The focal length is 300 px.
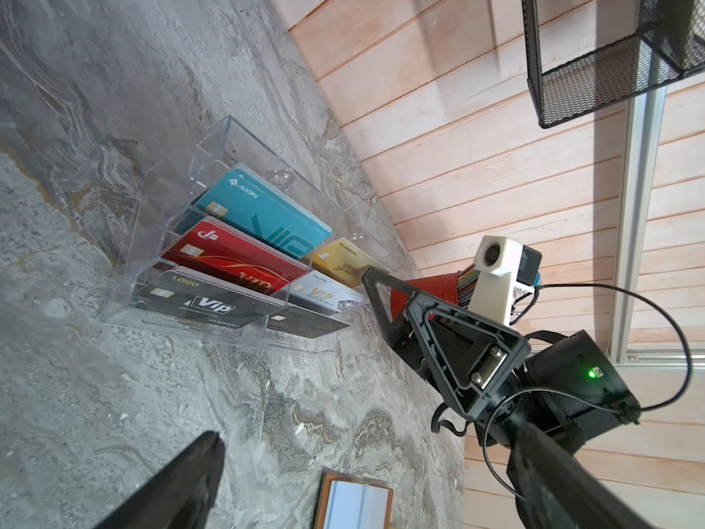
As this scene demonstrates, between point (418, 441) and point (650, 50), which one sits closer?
point (650, 50)

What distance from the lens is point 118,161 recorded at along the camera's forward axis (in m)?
0.212

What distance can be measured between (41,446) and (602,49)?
55.0cm

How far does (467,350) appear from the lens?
0.682 ft

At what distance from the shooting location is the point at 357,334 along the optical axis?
417 millimetres

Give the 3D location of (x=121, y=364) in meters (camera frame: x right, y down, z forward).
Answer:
(-0.144, 0.059, 0.193)

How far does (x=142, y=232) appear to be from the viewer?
0.202m

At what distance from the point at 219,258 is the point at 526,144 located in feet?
1.558

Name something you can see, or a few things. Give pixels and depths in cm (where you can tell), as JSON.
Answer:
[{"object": "card holder", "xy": [352, 503], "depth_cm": 33.4}, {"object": "clear acrylic rack", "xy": [144, 257]}]

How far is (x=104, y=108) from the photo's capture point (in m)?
0.211

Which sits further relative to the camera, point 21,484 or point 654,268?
point 654,268

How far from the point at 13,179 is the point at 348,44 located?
0.390 m

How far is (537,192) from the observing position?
510mm

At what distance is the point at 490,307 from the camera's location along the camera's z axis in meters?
0.261

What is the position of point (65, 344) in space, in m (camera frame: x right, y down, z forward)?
(-0.160, 0.042, 0.174)

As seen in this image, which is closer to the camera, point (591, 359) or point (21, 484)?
point (21, 484)

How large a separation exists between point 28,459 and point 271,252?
15.6 cm

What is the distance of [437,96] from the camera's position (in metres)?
0.441
